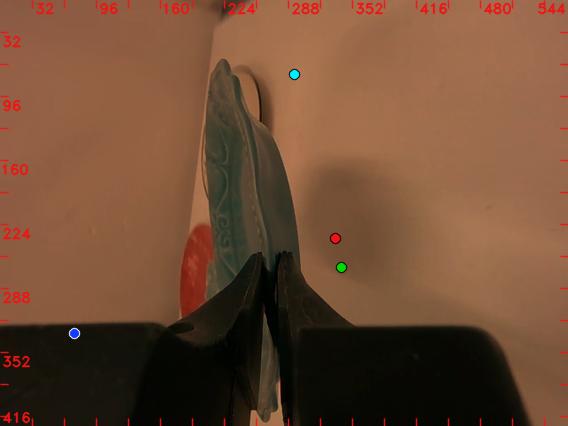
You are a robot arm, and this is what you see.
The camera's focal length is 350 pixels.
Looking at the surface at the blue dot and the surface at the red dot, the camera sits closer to the surface at the blue dot.
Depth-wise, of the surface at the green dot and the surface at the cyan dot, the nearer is the surface at the green dot.
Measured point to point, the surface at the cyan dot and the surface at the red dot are 8.4 inches apart.
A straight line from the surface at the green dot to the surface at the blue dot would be 12.3 inches long.
